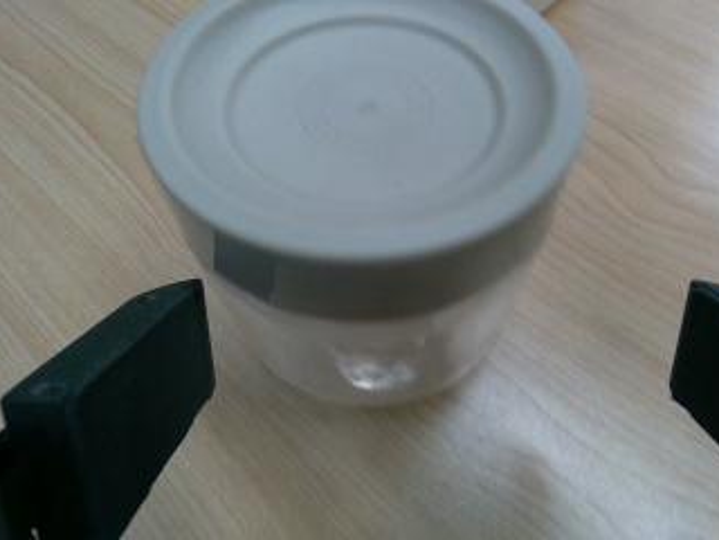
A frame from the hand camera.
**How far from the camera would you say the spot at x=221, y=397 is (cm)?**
14.8 cm from the camera.

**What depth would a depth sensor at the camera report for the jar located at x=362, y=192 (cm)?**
That's 8.2 cm.

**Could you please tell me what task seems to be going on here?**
The open gripper seems to be lining up to grasp a lidded container on a wooden surface.

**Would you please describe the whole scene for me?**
A clear round container with a smooth grey lid sits on a light wood-grain surface. Two dark gripper fingers reach in from the left and right edges, one on either side of it. The picture is slightly blurry, and light reflects off the surface and the container.

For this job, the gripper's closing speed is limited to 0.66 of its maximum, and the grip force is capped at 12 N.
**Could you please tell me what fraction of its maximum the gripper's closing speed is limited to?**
The closing speed is limited to 0.66 of its maximum.

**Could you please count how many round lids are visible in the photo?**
There is one round lid visible.

